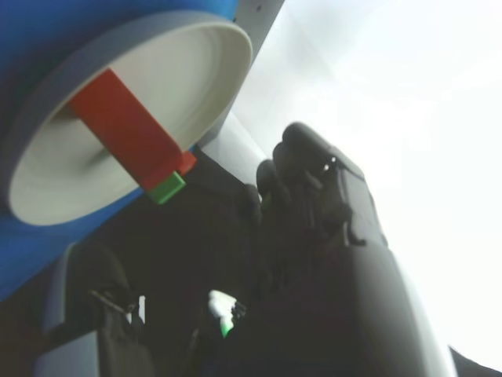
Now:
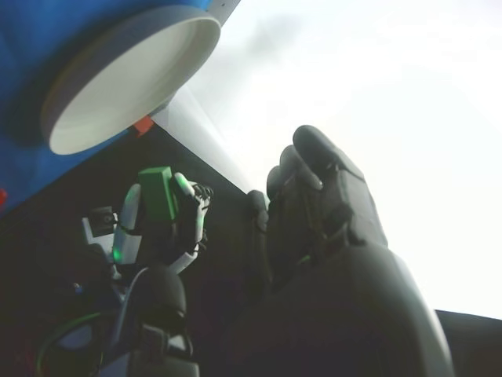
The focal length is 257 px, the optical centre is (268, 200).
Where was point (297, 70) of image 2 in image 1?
[373, 78]
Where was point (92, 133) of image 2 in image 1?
[111, 187]
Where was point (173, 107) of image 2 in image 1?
[225, 136]
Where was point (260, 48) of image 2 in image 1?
[319, 56]
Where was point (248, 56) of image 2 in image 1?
[304, 69]
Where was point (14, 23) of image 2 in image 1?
out of view
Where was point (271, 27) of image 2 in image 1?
[333, 26]
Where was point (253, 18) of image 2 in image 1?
[308, 17]
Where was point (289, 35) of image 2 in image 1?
[361, 32]
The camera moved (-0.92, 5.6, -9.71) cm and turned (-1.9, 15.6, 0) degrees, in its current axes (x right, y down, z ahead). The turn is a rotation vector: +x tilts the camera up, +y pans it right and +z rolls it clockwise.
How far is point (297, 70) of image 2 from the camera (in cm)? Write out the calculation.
Same point in image 1: (373, 78)
Lens distortion: small
Without the rotation = (373, 78) rotated by (1.9, -15.6, 0) degrees = (299, 76)
Shift in y = 76 - 70 = 6 px, too small to triangulate
Depth by eye ~ 38.5 cm
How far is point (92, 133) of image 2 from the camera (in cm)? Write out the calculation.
Same point in image 1: (111, 187)
Lens distortion: small
Without the rotation = (111, 187) rotated by (1.9, -15.6, 0) degrees = (-8, 174)
Shift in x = -8 - 92 = -100 px
Pixels from centre = -8 - 268 = -276 px
Depth = (focal length * move right - pixels from centre * move ahead) / shift = (257 * (-0.92) - (-276) * (-9.71)) / (-100) = (-236.44 - 2679.96) / (-100) = -2916.4 / (-100) = 29.2 cm
